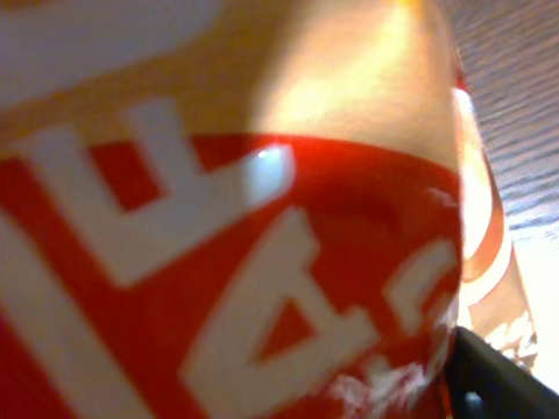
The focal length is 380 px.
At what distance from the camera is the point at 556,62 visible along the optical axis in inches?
4.85

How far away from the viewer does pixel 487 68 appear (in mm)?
128

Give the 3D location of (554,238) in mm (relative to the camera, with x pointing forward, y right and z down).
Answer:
(141, 108, 11)

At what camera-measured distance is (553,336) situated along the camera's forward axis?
15.3 cm

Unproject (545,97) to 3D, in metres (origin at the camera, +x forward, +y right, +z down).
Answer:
(0.127, 0.094, -0.040)

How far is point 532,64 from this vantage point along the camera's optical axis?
0.409 ft

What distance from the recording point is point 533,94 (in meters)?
0.127

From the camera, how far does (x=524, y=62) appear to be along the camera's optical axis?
125 millimetres

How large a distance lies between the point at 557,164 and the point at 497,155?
0.072ft

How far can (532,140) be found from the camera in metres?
0.132

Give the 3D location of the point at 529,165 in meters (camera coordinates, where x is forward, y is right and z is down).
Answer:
(0.135, 0.093, -0.016)

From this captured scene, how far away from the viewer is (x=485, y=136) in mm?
134

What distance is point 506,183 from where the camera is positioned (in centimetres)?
13.8
